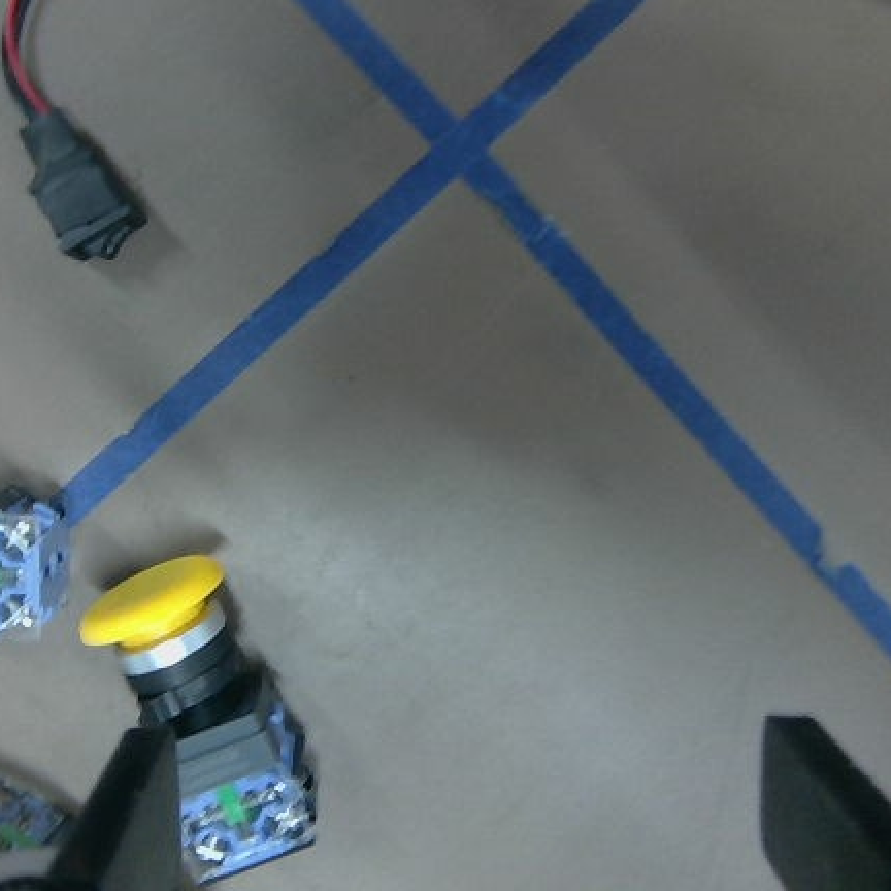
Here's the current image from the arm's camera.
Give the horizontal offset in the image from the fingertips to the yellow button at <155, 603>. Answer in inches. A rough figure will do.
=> Laterally, the yellow button at <155, 603> lies away from the gripper tips by 3 in left.
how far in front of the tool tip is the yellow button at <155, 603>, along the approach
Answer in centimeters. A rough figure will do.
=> Measured along the approach axis, the fingertips are short of the yellow button at <155, 603> by 8 cm.
